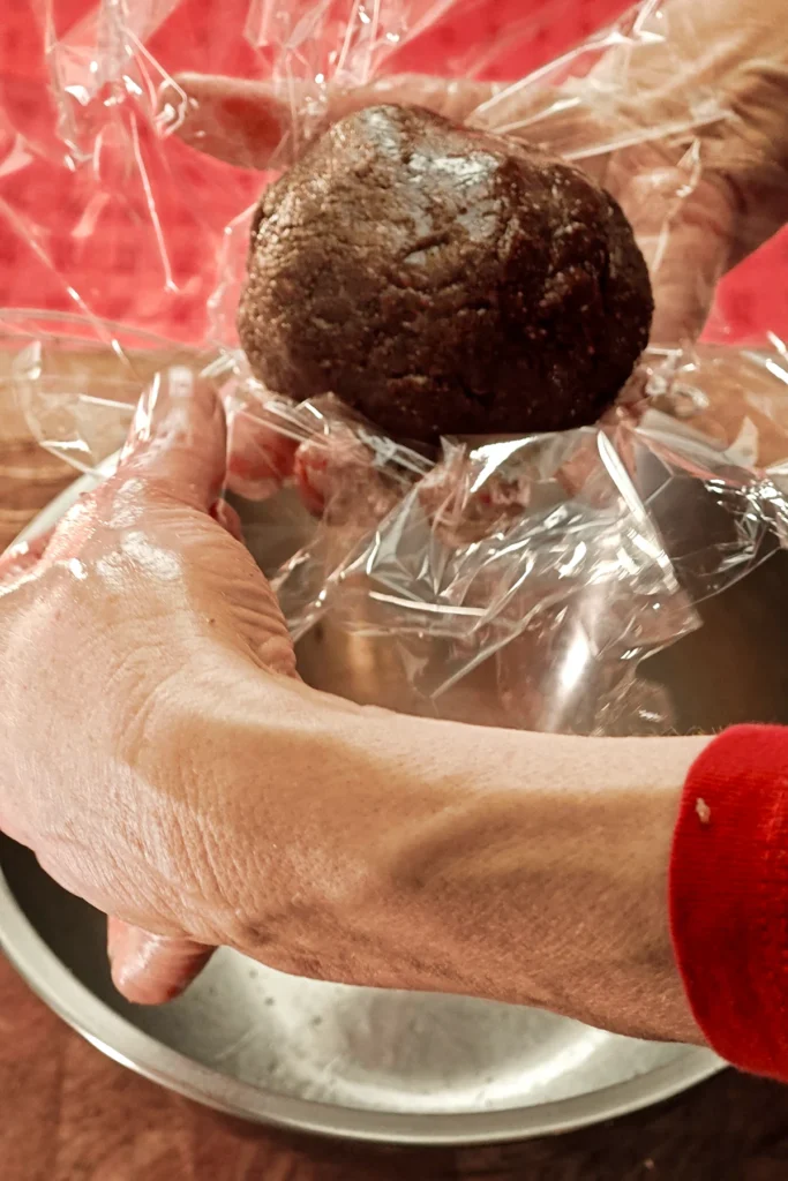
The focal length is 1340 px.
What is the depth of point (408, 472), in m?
0.423
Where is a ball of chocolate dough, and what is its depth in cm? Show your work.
Position in the image: (444, 280)
Endpoints: (253, 245), (650, 323)
Apparent size = √((650 - 253)² + (323 - 245)²) = 405 px
Physical size ≈ 12.0 cm
Depth = focal length · physical size / apparent size = 1340 · 12.0 / 405 = 39.7 cm
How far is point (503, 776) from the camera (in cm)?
30.2
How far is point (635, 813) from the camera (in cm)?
29.3
